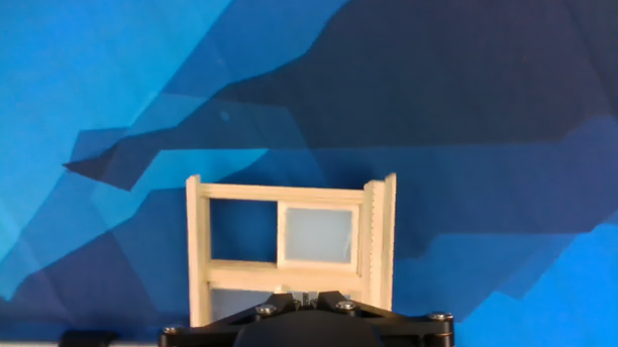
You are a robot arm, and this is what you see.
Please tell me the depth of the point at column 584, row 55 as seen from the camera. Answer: Roughly 12.0 in.
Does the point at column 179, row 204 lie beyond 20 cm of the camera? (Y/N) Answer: Y
